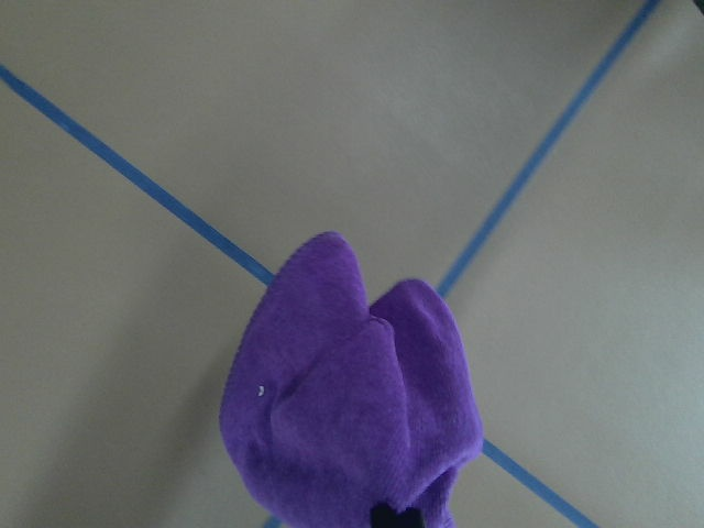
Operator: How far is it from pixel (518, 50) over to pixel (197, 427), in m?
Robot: roughly 0.377 m
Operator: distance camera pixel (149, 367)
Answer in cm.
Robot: roughly 35.7 cm
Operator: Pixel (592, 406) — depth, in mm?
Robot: roughly 402 mm
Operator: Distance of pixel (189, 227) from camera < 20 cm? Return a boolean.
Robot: false
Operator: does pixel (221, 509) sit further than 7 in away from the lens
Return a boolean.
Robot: true
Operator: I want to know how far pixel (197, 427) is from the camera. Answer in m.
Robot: roughly 0.360 m
